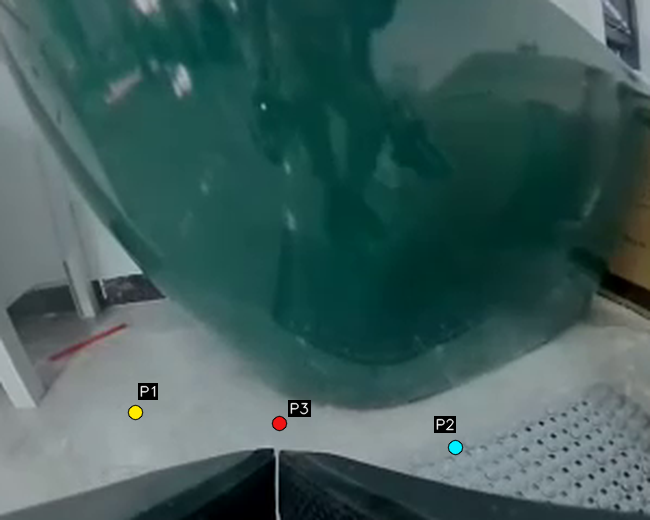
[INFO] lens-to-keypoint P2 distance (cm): 40.1
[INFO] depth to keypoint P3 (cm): 46.1
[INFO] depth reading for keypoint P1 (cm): 47.1
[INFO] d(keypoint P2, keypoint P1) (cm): 51.0
